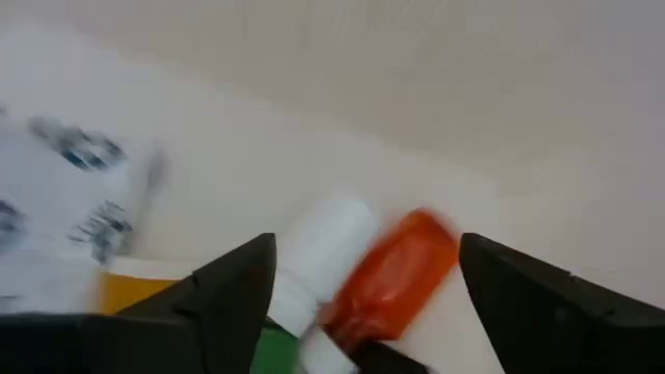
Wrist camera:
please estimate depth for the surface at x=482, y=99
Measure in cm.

23.6 cm

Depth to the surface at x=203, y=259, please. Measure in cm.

17.1 cm

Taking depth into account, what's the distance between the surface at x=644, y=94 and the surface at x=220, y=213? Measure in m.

0.332 m

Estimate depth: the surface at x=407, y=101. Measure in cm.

22.3 cm

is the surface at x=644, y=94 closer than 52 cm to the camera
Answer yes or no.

yes

